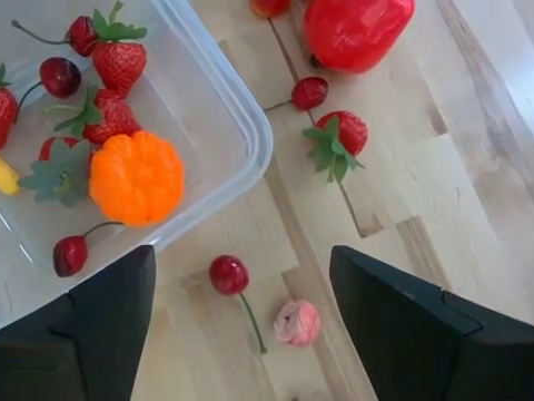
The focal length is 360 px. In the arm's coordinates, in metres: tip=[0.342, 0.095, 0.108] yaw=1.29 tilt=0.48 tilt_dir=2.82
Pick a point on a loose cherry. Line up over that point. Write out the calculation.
Loose cherry: at (226, 273)
Spot straight below the gripper: (232, 252)
Gap right in the image ≈ -0.004 m
Gap up in the image ≈ -0.011 m
Image right, in the arm's axes = (cos(yaw), sin(yaw)) = (cos(1.29), sin(1.29)) = (0.277, 0.961)
Image up, in the arm's axes = (-sin(yaw), cos(yaw)) = (-0.961, 0.277)
Move = gap right · image right + gap up · image up = -0.004 · (0.277, 0.961) + (-0.011) · (-0.961, 0.277) = (0.009, -0.007) m
Goal = tip + move = (0.342, 0.095) + (0.009, -0.007) = (0.351, 0.088) m
Distance to move = √(0.009² + (-0.007)²) = 0.011 m
Lined up before the move (within 0.02 m)? 0.011 < 0.02, so yes
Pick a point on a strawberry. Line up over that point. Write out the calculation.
Strawberry: at (342, 137)
Spot straight below the gripper: (232, 252)
Gap right in the image ≈ 0.064 m
Gap up in the image ≈ 0.067 m
Image right, in the arm's axes = (cos(yaw), sin(yaw)) = (cos(1.29), sin(1.29)) = (0.277, 0.961)
Image up, in the arm's axes = (-sin(yaw), cos(yaw)) = (-0.961, 0.277)
Move = gap right · image right + gap up · image up = 0.064 · (0.277, 0.961) + 0.067 · (-0.961, 0.277) = (-0.047, 0.080) m
Goal = tip + move = (0.342, 0.095) + (-0.047, 0.080) = (0.295, 0.175) m
Distance to move = √((-0.047)² + 0.080²) = 0.093 m
Lined up before the move (within 0.02 m)? 0.093 ≥ 0.02, so no
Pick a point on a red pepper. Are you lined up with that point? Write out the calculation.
Red pepper: at (359, 28)
Spot straight below the gripper: (232, 252)
Gap right in the image ≈ 0.071 m
Gap up in the image ≈ 0.126 m
Image right, in the arm's axes = (cos(yaw), sin(yaw)) = (cos(1.29), sin(1.29)) = (0.277, 0.961)
Image up, in the arm's axes = (-sin(yaw), cos(yaw)) = (-0.961, 0.277)
Move = gap right · image right + gap up · image up = 0.071 · (0.277, 0.961) + 0.126 · (-0.961, 0.277) = (-0.101, 0.103) m
Goal = tip + move = (0.342, 0.095) + (-0.101, 0.103) = (0.241, 0.198) m
Distance to move = √((-0.101)² + 0.103²) = 0.144 m
Lined up (within 0.02 m)? 0.144 ≥ 0.02, so no
